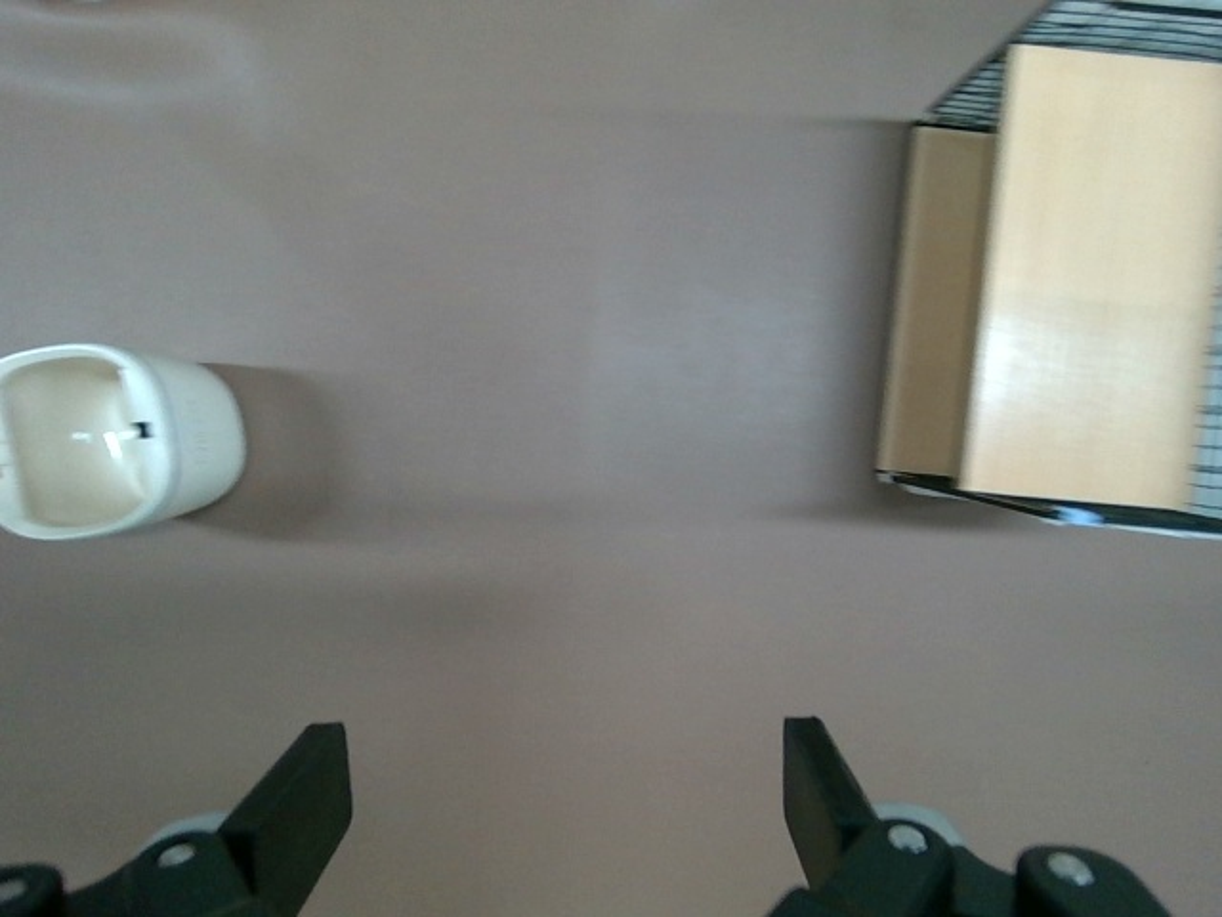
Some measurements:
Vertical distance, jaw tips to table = 471 millimetres
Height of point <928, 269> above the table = 28 millimetres
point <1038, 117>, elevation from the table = 161 millimetres
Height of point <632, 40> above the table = 0 millimetres
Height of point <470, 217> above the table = 0 millimetres
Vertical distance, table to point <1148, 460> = 162 millimetres
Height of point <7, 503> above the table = 138 millimetres
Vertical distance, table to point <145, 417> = 133 millimetres
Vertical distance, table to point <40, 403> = 114 millimetres
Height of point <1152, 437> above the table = 162 millimetres
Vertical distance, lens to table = 621 millimetres
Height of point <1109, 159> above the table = 160 millimetres
